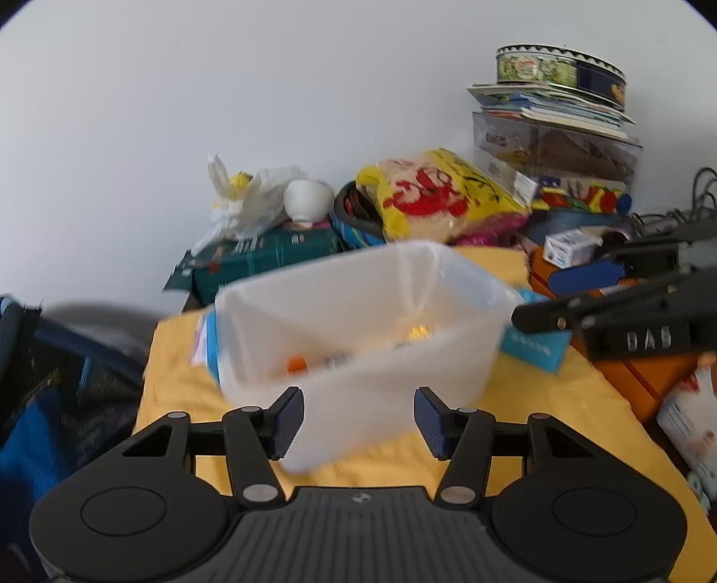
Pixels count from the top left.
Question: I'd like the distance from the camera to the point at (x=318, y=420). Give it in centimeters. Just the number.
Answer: 26.7

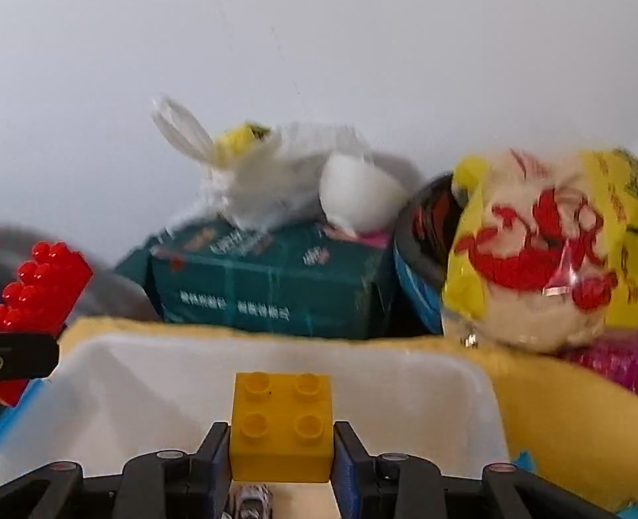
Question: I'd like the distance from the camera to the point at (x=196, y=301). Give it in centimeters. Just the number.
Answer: 54.7

